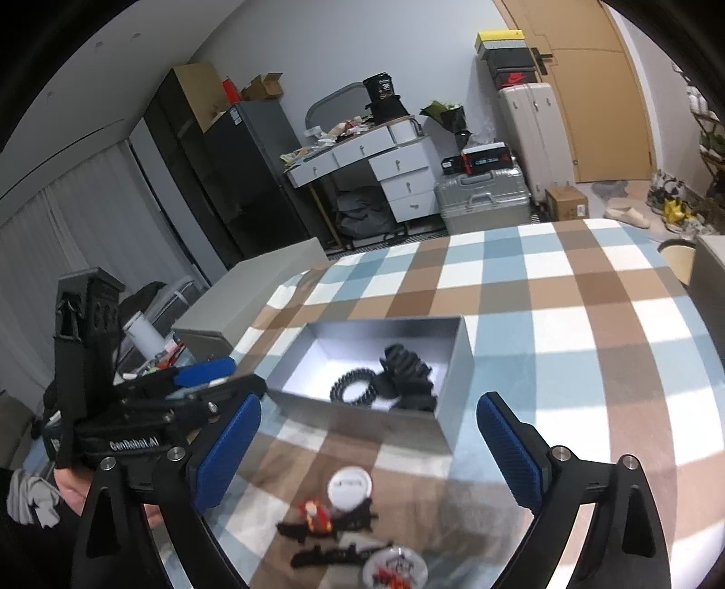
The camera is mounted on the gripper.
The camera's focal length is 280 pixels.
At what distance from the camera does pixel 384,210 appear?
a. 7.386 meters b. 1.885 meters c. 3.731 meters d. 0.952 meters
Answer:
b.
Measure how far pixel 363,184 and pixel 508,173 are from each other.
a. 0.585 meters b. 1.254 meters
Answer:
b.
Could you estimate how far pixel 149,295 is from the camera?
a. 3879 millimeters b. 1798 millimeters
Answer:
b.
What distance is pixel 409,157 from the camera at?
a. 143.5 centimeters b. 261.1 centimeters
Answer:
a.
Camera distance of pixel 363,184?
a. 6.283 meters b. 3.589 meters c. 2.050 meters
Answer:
c.
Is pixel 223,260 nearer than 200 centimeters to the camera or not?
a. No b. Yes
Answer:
a.
